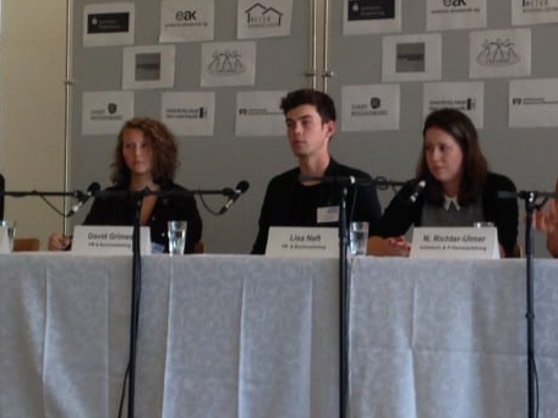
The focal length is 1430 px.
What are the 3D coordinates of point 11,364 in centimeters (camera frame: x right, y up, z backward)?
(-71, -42, -389)

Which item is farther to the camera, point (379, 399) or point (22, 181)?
point (22, 181)

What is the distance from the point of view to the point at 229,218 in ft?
19.6

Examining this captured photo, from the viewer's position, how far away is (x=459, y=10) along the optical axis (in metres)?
5.51

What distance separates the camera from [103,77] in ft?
20.4

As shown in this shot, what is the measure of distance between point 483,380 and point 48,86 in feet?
12.9

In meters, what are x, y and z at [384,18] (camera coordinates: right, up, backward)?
(0.42, 0.76, -5.64)

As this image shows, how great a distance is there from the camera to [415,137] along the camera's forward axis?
5600 millimetres

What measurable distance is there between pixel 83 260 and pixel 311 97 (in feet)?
3.23

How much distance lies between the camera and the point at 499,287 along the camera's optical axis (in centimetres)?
330

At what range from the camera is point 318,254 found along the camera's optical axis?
141 inches

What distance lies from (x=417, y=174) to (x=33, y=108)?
301cm

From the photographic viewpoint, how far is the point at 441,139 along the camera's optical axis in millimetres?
4089

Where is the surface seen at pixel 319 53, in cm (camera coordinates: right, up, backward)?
(17, 64, -579)

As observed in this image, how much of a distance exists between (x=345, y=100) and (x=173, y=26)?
88 cm

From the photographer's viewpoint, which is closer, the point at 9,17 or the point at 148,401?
the point at 148,401

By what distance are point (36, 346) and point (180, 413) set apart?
0.46m

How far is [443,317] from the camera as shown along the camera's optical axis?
3.36 metres

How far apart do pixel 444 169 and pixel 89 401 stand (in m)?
1.20

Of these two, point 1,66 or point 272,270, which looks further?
point 1,66

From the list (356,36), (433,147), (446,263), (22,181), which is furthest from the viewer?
(22,181)

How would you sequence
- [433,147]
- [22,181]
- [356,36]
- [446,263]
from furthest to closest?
[22,181] → [356,36] → [433,147] → [446,263]

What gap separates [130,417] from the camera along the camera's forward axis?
3.69m
